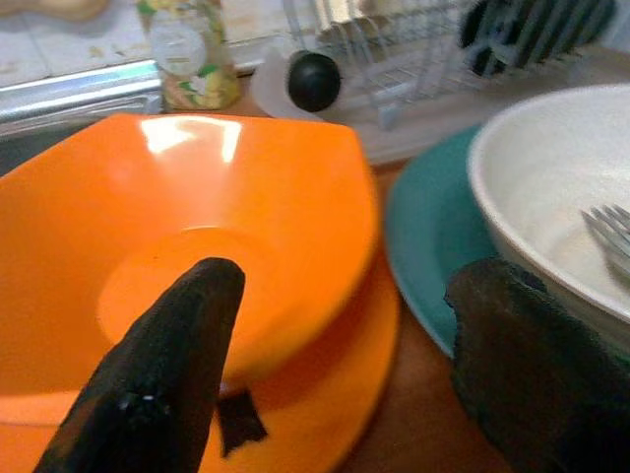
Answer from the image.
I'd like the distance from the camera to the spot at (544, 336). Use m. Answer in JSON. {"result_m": 0.067}
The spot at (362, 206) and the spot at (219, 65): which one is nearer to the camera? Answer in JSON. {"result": "spot at (362, 206)"}
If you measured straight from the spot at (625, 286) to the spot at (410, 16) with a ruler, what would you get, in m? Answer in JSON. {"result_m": 0.417}
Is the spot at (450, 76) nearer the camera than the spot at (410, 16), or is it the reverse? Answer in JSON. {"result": "spot at (450, 76)"}
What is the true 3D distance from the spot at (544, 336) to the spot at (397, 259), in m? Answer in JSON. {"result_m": 0.107}
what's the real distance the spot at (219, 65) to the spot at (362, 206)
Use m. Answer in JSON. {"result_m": 0.298}
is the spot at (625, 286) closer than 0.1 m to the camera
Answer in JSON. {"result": false}
